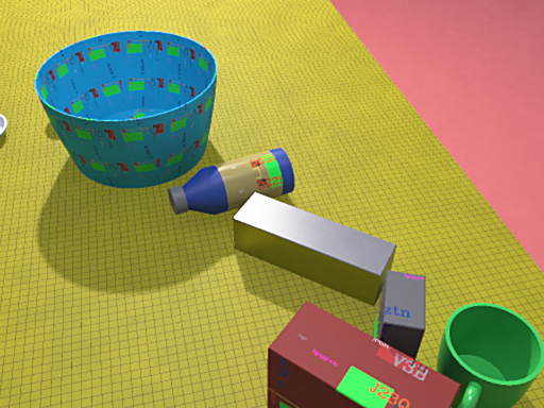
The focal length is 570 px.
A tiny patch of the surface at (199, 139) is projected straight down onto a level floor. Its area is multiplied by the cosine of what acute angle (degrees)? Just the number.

78

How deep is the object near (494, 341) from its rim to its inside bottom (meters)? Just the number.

0.064

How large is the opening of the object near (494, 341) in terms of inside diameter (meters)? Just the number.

0.069

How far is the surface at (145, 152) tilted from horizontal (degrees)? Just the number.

80

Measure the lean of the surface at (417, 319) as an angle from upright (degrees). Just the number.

90

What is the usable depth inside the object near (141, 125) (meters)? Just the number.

0.106

